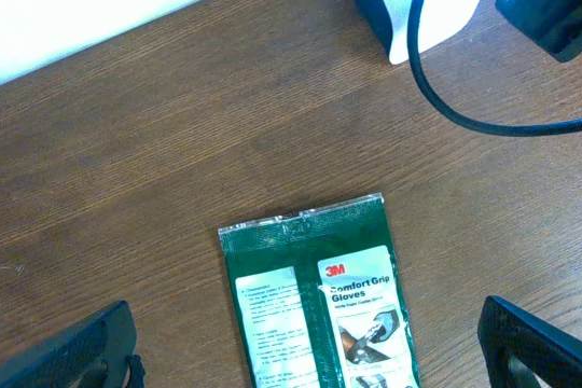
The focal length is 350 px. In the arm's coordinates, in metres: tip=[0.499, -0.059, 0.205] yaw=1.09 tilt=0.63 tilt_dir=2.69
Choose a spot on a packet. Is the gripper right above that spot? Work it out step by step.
Packet: pixel (321, 310)
Going straight down, the gripper lands at: (312, 276)
Error right in the picture ≈ 0.008 m
Error up in the picture ≈ -0.026 m
Picture right, in the arm's axes = (cos(yaw), sin(yaw)) = (cos(1.09), sin(1.09)) = (0.462, 0.887)
Picture up, in the arm's axes = (-sin(yaw), cos(yaw)) = (-0.887, 0.462)
Move = error right · picture right + error up · picture up = 0.008 · (0.462, 0.887) + (-0.026) · (-0.887, 0.462) = (0.027, -0.005) m
Target = tip + move = (0.499, -0.059) + (0.027, -0.005) = (0.526, -0.064) m
Length of the move = √(0.027² + (-0.005)²) = 0.027 m
Lined up (within 0.02 m)? 0.027 ≥ 0.02, so no
